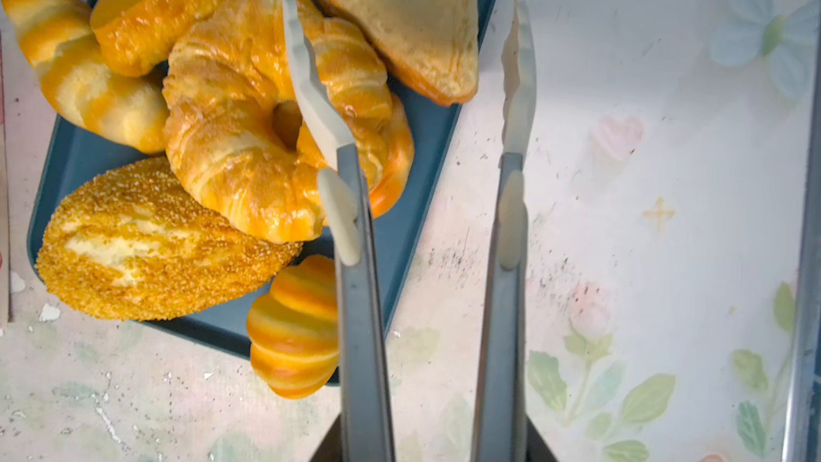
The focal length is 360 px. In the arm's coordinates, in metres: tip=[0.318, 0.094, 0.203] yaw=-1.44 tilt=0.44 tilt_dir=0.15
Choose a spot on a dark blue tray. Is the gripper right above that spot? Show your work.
Dark blue tray: pixel (81, 155)
Spot straight below the gripper: (424, 284)
Error right in the image: about -0.257 m
Error up in the image: about 0.093 m
Image right, in the arm's axes = (cos(yaw), sin(yaw)) = (cos(-1.44), sin(-1.44)) = (0.130, -0.991)
Image up, in the arm's axes = (-sin(yaw), cos(yaw)) = (0.991, 0.130)
Move = error right * image right + error up * image up = -0.257 * (0.130, -0.991) + 0.093 * (0.991, 0.130) = (0.059, 0.267) m
New position = tip + move = (0.318, 0.094) + (0.059, 0.267) = (0.377, 0.361) m
Length of the move = sqrt(0.059^2 + 0.267^2) = 0.273 m
Lined up (within 0.02 m)? 0.273 >= 0.02, so no
